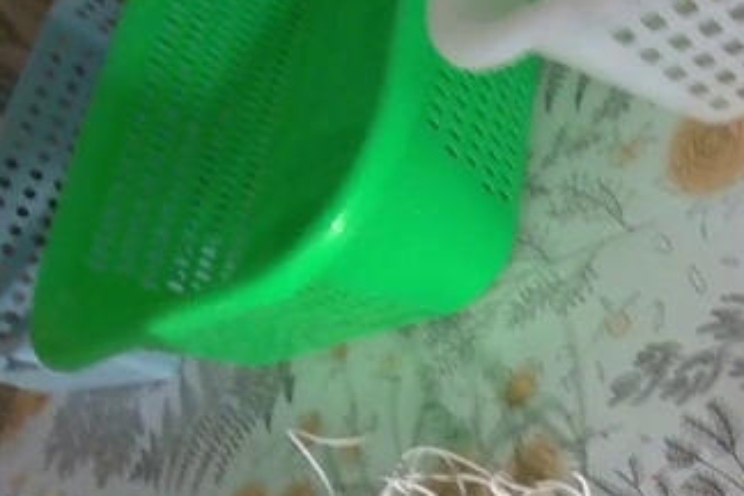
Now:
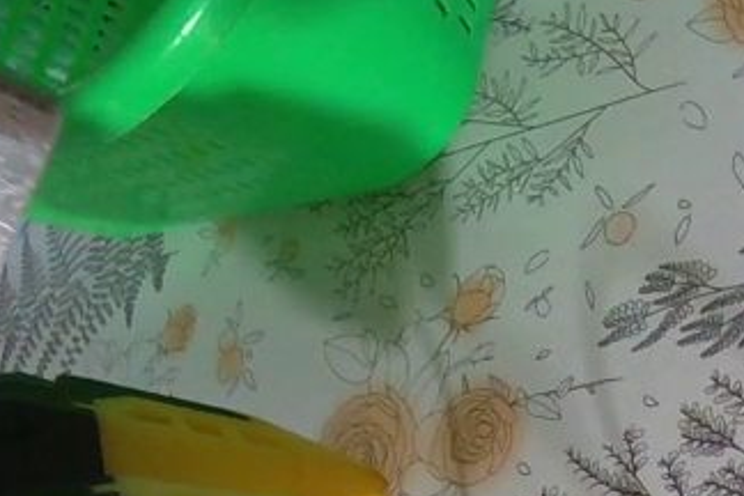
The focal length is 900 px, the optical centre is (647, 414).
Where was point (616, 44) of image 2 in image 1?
[608, 199]
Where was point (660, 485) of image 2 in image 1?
[653, 492]
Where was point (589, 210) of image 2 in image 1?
[596, 314]
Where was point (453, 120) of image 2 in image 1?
[501, 261]
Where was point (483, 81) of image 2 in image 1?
[520, 230]
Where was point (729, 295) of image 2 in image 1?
[690, 361]
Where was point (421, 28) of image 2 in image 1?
[474, 203]
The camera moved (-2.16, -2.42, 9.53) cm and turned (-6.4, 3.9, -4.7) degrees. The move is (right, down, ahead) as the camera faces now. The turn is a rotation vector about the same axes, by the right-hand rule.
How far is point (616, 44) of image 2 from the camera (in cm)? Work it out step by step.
Match in image 1: (608, 199)
Lens distortion: small
Corrected for the turn = (608, 199) rotated by (6.4, -3.9, 4.7) degrees = (567, 83)
Disparity in x = 567 − 616 = -49 px
Pixels from centre = 567 − 647 = -80 px
Depth = (focal length × move right − pixels from centre × move ahead) ÷ disparity = (900 × (-2.16) − (-80) × 9.53) ÷ (-49) = (-1944 − (-762.4)) ÷ (-49) = -1181.6 ÷ (-49) = 24.1 cm
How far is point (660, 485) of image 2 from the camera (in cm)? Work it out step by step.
Match in image 1: (653, 492)
Lens distortion: small
Corrected for the turn = (653, 492) rotated by (6.4, -3.9, 4.7) degrees = (589, 389)
Disparity in y = 389 − 485 = -96 px
Pixels from centre = 389 − 414 = -25 px
Depth = (focal length × move down − pixels from centre × move ahead) ÷ disparity = (900 × (-2.42) − (-25) × 9.53) ÷ (-96) = (-2178 − (-238.25)) ÷ (-96) = -1939.75 ÷ (-96) = 20.2 cm
